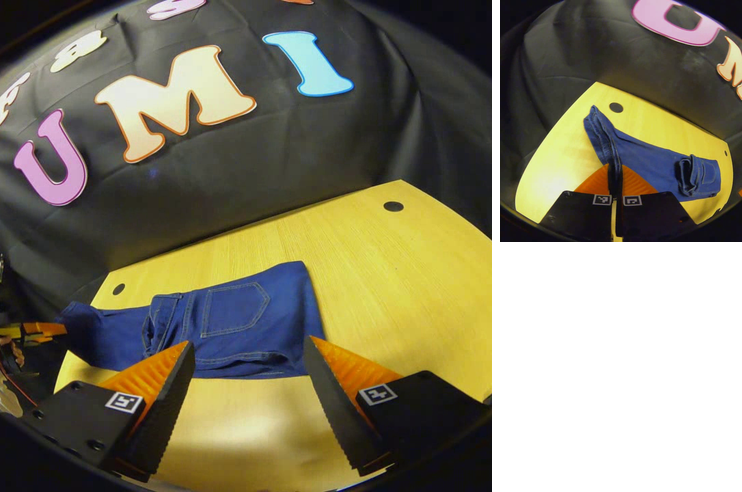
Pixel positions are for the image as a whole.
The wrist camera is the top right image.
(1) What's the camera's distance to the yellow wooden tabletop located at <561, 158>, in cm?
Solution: roughly 19.7 centimeters
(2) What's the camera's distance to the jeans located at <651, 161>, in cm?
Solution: roughly 25.1 centimeters
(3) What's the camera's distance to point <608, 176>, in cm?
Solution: roughly 10.7 centimeters
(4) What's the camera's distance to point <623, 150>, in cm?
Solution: roughly 24.6 centimeters
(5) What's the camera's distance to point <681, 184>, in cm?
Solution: roughly 20.7 centimeters
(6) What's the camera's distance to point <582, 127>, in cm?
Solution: roughly 26.6 centimeters
